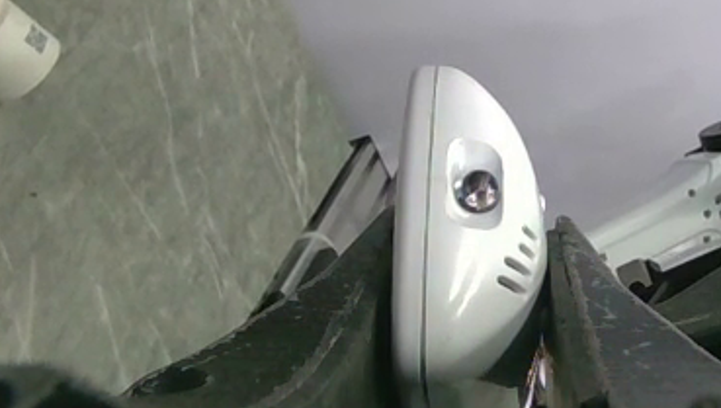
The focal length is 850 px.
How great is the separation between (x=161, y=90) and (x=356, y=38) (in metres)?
0.271

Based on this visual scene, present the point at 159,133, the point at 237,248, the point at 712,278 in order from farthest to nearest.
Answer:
the point at 237,248 > the point at 159,133 > the point at 712,278

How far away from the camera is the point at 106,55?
0.499 meters

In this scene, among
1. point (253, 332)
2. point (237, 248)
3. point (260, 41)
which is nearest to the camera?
point (253, 332)

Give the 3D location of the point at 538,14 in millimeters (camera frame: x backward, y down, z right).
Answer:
(-723, -167, 156)

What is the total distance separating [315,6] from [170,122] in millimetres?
269

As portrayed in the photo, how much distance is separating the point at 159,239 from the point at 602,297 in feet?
1.374

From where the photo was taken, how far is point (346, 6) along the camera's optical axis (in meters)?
0.759

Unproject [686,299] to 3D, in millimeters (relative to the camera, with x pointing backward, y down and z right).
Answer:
(-205, 25, 82)

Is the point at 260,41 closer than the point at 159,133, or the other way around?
the point at 159,133

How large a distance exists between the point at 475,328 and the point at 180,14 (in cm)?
51.5

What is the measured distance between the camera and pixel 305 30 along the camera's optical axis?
2.549ft

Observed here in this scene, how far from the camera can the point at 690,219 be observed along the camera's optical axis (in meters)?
0.523

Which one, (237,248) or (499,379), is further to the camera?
(237,248)

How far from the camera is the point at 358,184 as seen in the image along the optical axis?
77.2 cm

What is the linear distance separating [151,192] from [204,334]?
0.281 ft

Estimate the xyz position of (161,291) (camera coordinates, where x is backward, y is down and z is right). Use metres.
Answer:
(-0.483, 0.046, -0.103)

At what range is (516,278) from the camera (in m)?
0.108

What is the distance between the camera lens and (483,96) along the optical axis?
116 mm

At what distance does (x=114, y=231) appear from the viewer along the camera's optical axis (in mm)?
465

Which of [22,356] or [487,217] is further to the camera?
[22,356]

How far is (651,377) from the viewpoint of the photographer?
0.077 metres

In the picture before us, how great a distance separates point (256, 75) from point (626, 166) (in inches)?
13.82
